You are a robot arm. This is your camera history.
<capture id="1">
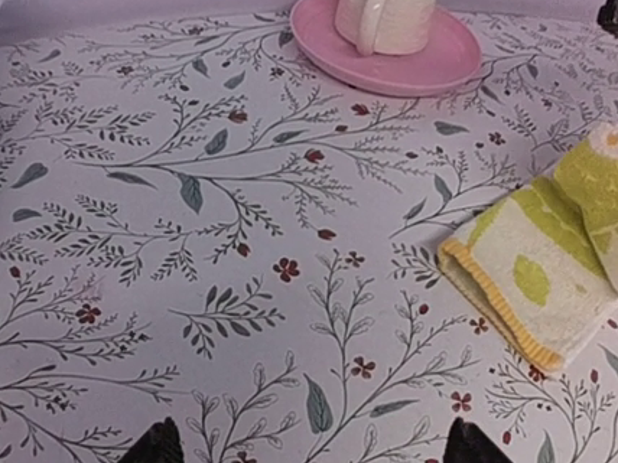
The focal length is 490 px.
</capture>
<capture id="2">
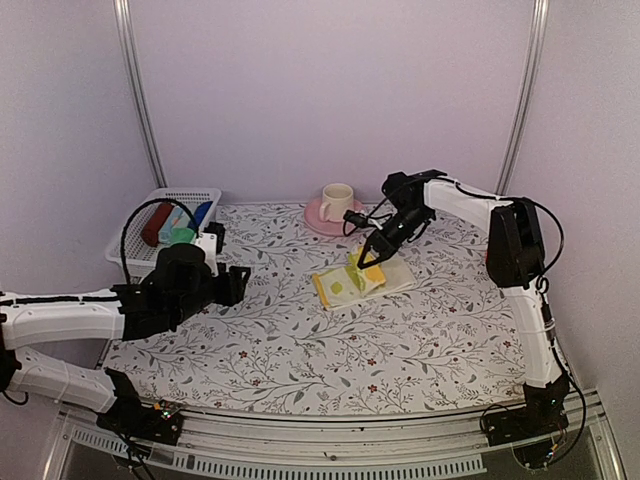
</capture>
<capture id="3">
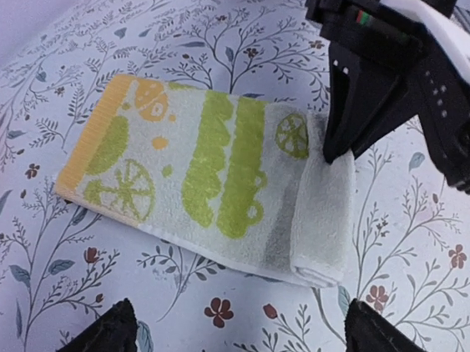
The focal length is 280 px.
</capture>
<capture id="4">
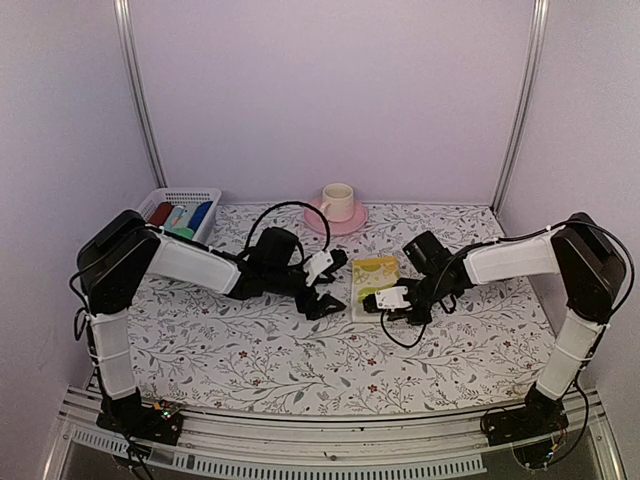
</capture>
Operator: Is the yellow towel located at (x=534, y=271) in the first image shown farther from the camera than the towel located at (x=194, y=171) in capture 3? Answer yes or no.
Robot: yes
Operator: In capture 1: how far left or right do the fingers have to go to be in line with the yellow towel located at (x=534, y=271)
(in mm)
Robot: 156 millimeters right
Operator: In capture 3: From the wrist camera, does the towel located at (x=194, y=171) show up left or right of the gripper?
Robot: left
